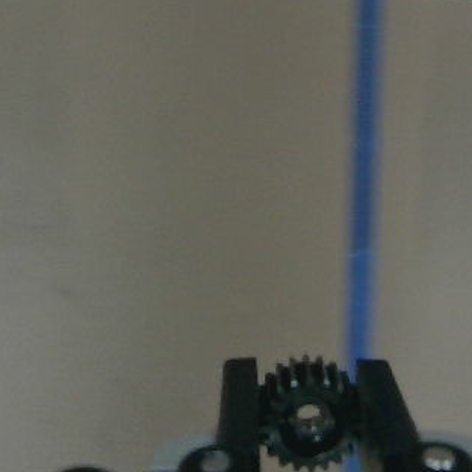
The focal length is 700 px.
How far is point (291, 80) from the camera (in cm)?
26.0
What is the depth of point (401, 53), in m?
0.262
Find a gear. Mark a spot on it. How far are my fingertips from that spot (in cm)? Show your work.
Where the fingertips would meet: at (305, 404), depth ≈ 16.0 cm
Gear: at (309, 401), depth ≈ 13.7 cm
Forward = object depth − fingertip depth = 13.7 − 16.0 = -2.3 cm
Right of the fingertips ≈ -0.1 cm
Down from the fingertips ≈ -0.9 cm
Straight-line distance = √(forward² + right² + down²) = √((-2.3)² + (-0.1)² + (-0.9)²) = 2.5 cm
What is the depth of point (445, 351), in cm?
26.8
